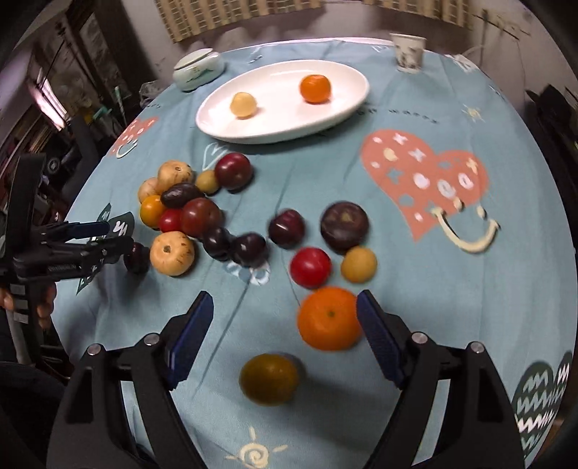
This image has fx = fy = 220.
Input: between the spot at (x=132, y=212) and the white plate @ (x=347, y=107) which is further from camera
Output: the spot at (x=132, y=212)
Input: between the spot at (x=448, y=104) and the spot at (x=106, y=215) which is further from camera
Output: the spot at (x=106, y=215)
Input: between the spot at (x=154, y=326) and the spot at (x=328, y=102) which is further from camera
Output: the spot at (x=328, y=102)
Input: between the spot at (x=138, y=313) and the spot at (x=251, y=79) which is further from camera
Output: the spot at (x=251, y=79)
